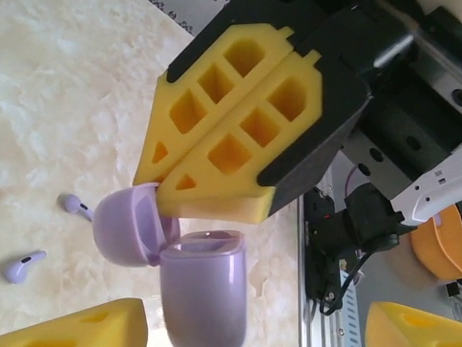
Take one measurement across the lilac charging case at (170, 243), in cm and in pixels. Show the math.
Real size ≈ 4.9 cm
Edges: (128, 188), (243, 337)
Apparent size = sqrt((243 - 128)^2 + (337 - 188)^2) = 188 px
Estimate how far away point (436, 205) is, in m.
0.45
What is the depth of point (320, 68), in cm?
10.4
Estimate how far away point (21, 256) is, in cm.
29.1
